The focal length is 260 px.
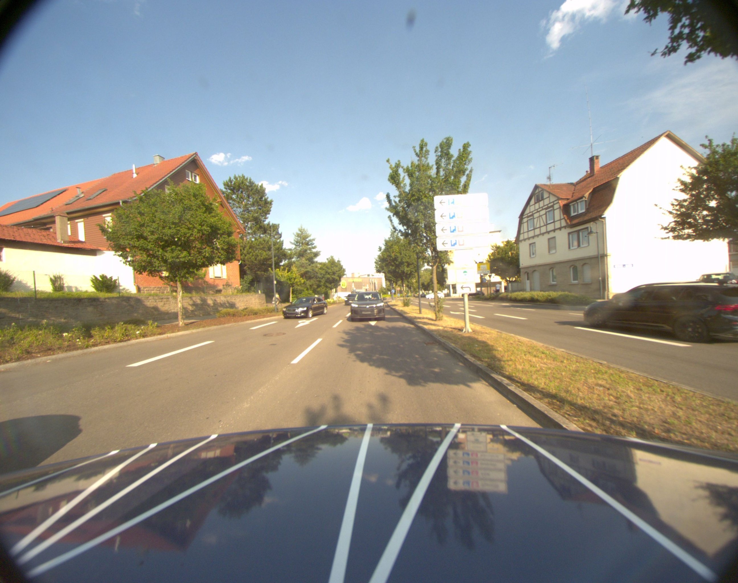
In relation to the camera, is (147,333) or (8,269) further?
(8,269)

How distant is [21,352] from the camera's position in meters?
6.74

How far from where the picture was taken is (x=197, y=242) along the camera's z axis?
12123 millimetres

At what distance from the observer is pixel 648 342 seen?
7.08m

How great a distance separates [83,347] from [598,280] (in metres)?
30.2

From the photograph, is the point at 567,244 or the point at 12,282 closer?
the point at 12,282

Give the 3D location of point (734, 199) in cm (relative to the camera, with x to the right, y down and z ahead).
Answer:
(1659, -433, 1180)

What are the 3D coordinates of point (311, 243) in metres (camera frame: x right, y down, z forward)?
(-8.93, -7.71, 39.36)

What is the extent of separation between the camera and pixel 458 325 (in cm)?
1064

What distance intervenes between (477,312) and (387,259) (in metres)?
8.97

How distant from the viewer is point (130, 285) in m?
18.7

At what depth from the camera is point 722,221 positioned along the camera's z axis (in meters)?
11.1

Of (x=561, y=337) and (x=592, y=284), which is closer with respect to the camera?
(x=561, y=337)

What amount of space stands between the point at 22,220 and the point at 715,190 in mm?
46839

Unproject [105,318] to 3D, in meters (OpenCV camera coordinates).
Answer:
(-15.06, 1.39, 14.73)

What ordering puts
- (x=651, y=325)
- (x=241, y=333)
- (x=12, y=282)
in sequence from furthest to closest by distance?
(x=12, y=282)
(x=241, y=333)
(x=651, y=325)

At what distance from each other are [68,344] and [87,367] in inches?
67.4

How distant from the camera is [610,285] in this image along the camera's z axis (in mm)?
19723

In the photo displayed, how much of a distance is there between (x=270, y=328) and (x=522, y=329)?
440 inches

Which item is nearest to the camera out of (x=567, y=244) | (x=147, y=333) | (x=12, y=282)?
(x=147, y=333)

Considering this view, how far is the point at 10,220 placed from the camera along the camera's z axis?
24550 millimetres

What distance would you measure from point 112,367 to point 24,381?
135 centimetres

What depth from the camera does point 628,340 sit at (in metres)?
7.35
